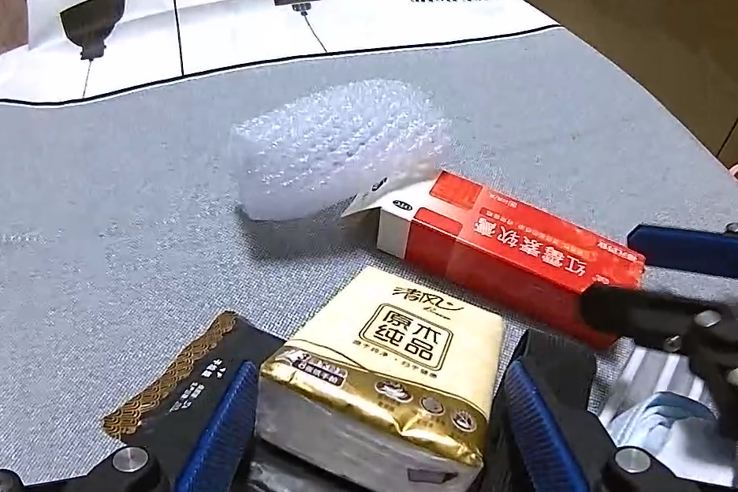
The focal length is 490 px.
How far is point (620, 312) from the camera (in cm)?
14.6
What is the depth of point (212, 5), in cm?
31.9
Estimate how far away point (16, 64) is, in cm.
27.5
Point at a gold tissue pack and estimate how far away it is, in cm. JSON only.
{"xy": [381, 390], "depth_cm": 10.7}
